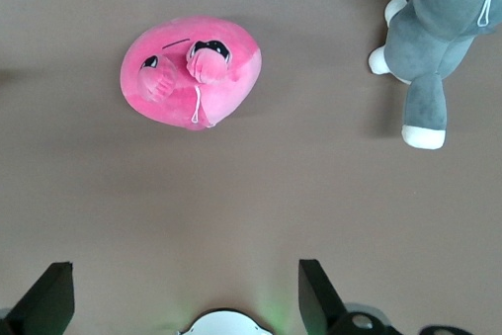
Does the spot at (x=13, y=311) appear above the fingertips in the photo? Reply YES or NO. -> NO
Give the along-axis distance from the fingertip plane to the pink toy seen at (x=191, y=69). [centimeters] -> 25.5 cm
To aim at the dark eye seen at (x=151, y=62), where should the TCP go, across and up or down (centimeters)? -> 5.1 cm left / 10.0 cm up
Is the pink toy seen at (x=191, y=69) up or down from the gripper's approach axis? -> up
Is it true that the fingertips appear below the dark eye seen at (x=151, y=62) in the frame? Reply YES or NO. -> YES
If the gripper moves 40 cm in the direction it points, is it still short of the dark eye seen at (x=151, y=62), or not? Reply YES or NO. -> NO
